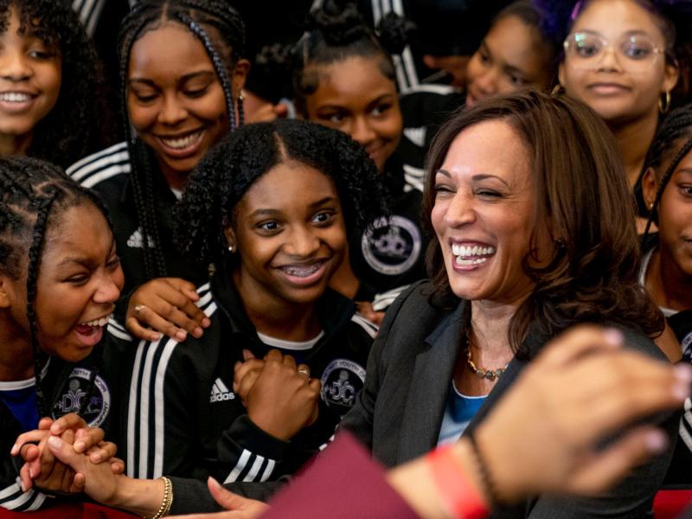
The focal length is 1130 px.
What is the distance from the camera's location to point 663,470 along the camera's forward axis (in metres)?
2.18

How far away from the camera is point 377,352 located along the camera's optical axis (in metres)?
2.70

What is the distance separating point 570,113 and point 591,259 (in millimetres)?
316

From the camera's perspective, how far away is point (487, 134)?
7.98 ft

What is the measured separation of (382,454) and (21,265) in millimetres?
1030

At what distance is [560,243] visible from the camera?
241cm

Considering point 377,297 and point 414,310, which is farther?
point 377,297

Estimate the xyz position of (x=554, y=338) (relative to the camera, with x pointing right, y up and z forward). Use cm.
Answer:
(43, -16, 234)

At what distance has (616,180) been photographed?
2.40 metres

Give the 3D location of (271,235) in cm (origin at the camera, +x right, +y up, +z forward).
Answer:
(-21, 7, 312)

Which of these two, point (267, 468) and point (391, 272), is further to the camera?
point (391, 272)

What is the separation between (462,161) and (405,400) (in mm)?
554

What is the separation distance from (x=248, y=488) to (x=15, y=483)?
56cm

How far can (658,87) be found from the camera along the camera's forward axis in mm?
3847

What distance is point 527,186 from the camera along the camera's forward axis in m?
2.40

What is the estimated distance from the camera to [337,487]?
1.43 m

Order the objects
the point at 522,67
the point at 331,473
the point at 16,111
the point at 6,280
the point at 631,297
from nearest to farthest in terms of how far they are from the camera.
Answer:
1. the point at 331,473
2. the point at 631,297
3. the point at 6,280
4. the point at 16,111
5. the point at 522,67

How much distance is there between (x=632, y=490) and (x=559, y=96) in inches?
34.2

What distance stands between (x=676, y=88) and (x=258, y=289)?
1.78 meters

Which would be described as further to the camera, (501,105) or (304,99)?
(304,99)

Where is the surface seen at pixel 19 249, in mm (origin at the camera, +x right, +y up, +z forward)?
(-817, 25, 2816)

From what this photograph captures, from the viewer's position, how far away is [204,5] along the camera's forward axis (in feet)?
12.5

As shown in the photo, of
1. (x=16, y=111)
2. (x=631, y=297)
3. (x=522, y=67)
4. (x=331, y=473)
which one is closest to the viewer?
(x=331, y=473)
